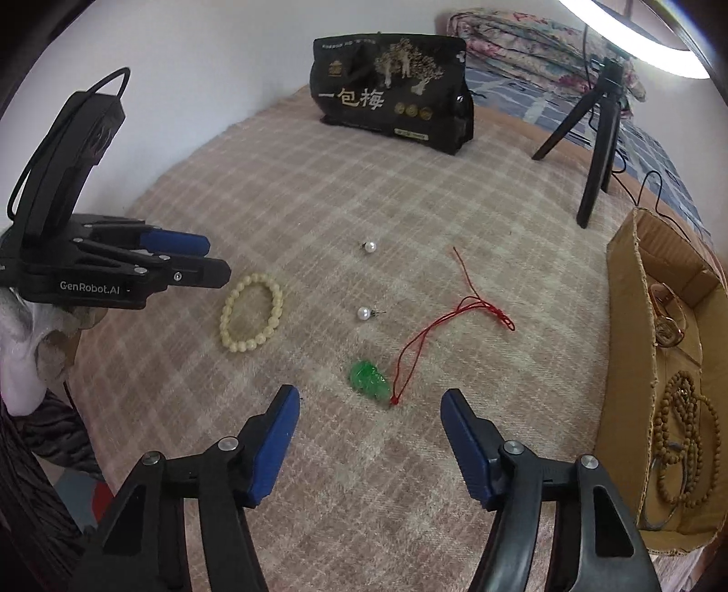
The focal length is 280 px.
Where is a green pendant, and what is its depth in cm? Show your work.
Position in the image: (365, 379)
Endpoints: (351, 369), (390, 392)
Size in the image = √((390 - 351)² + (392 - 369)²) = 45 px
True size ≈ 2.7 cm
Depth = focal length · true size / size in the image = 280 · 2.7 / 45 = 16.8 cm
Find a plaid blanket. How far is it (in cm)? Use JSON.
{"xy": [370, 506], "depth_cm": 12.8}
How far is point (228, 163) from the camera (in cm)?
32.4
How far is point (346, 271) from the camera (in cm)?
20.6
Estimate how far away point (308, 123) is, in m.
0.36
